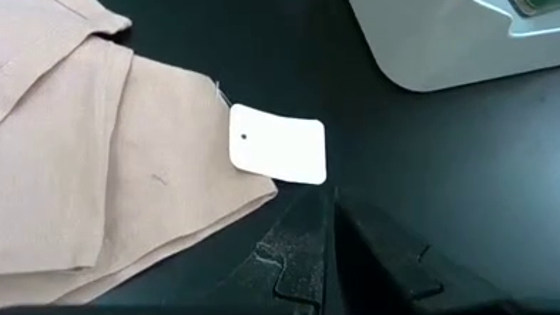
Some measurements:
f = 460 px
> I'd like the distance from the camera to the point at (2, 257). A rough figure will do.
170 mm
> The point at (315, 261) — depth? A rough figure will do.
71 mm
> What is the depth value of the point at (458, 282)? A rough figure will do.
64 mm
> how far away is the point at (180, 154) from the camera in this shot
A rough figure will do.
209 mm
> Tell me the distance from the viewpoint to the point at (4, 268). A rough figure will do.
168 mm
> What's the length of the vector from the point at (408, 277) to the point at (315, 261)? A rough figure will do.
14 mm
